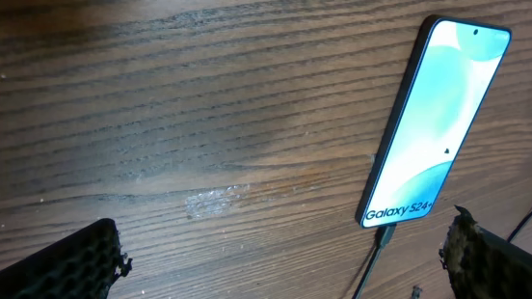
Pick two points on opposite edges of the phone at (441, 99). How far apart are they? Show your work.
Physical size: about 15.5 cm
Edge pixels: (398, 221), (470, 21)
Size in pixels = sqrt((470 - 398)^2 + (221 - 21)^2) = 213 px
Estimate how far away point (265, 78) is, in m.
0.157
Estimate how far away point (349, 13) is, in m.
0.160
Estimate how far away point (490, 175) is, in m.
0.296
